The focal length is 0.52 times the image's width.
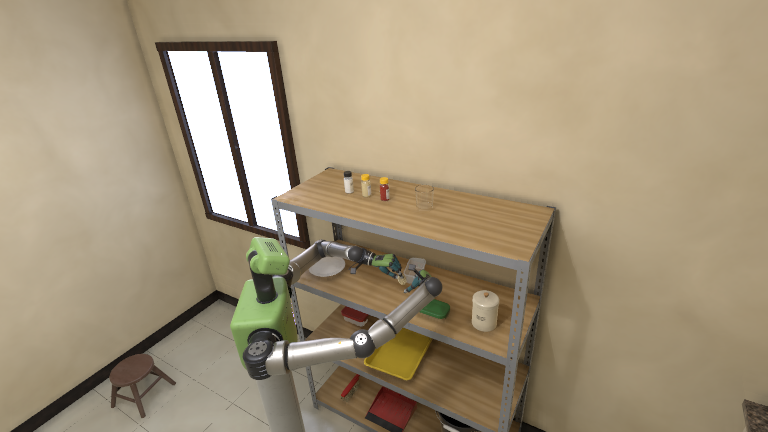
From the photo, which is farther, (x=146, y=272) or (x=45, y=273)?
(x=146, y=272)

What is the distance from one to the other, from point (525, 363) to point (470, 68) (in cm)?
151.6

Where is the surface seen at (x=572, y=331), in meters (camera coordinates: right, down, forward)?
(0.896, 0.549, 1.939)

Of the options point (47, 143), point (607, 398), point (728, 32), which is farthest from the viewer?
point (47, 143)

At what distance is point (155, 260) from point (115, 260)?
11.43 inches

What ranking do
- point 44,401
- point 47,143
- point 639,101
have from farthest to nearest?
point 44,401
point 47,143
point 639,101

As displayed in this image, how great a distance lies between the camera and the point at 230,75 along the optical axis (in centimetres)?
237.8

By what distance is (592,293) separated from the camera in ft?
5.914

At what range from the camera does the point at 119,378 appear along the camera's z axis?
2614 mm

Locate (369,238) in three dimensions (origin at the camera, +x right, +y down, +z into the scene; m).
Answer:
(-0.084, 0.131, 2.373)

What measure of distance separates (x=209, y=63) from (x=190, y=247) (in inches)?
61.99

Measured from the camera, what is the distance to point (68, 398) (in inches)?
108.04

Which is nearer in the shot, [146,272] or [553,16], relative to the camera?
[553,16]

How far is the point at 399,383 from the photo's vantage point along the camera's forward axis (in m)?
2.091

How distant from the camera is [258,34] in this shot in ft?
7.041

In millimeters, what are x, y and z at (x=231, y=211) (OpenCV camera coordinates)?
(-1114, -33, 2980)

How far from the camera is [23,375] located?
2.502 metres

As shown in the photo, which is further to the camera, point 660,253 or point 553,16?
point 660,253

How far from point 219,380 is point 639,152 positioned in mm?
2871

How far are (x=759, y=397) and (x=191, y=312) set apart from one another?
362.7 centimetres

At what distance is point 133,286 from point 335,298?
1868 mm

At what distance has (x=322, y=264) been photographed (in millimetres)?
2248

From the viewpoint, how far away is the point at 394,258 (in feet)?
5.806
